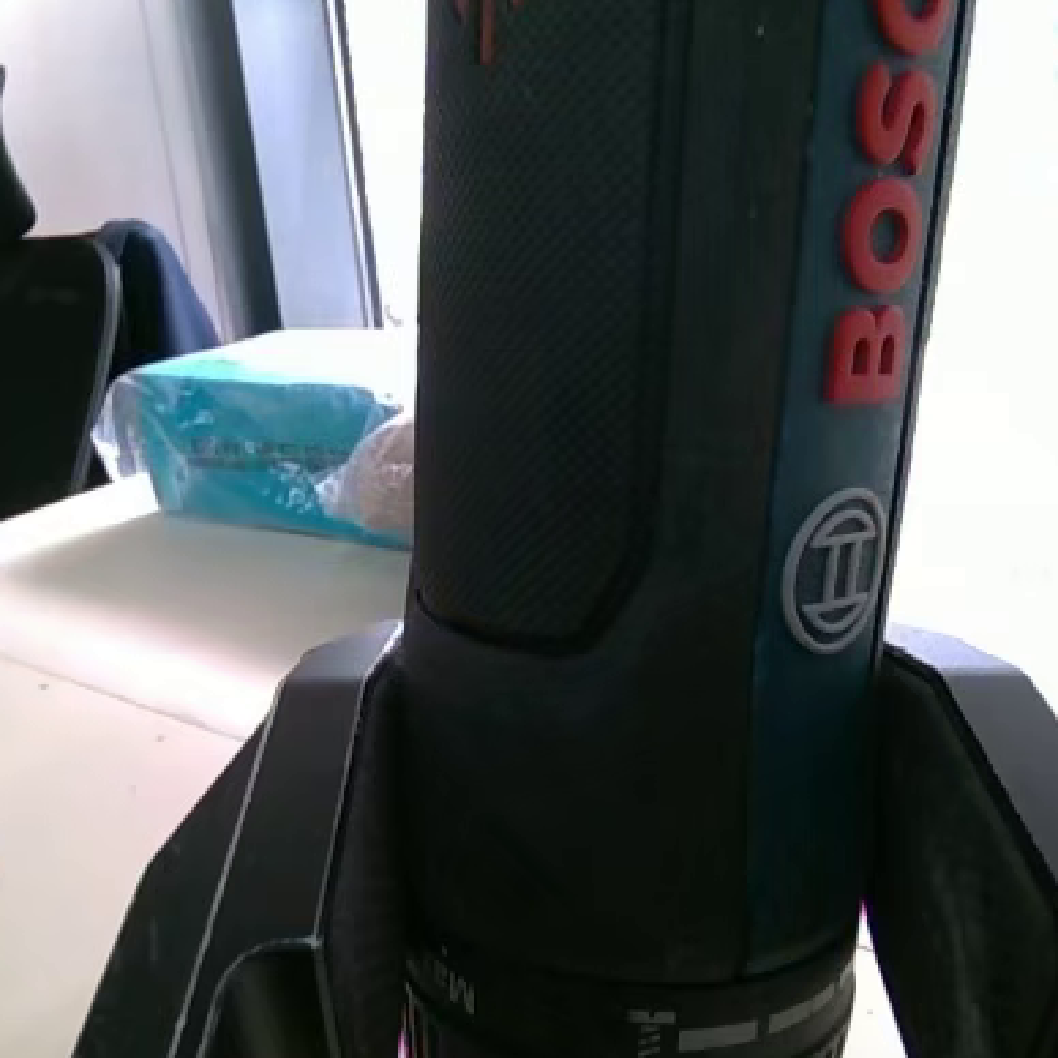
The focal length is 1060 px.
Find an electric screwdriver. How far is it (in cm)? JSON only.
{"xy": [688, 154], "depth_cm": 6.0}
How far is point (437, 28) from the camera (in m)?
0.069
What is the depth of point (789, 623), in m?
0.069
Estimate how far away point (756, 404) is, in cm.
6.4
